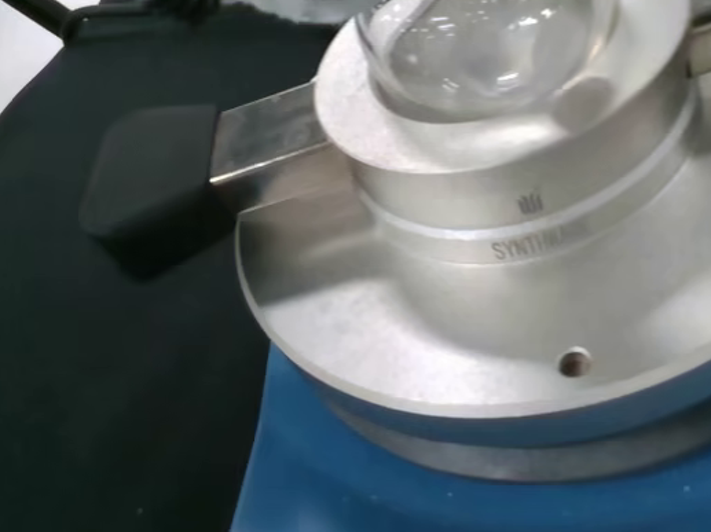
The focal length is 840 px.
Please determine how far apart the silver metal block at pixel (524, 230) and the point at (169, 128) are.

8.9 cm

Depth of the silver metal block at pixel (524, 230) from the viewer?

15.8 cm

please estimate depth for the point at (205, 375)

30.7 cm

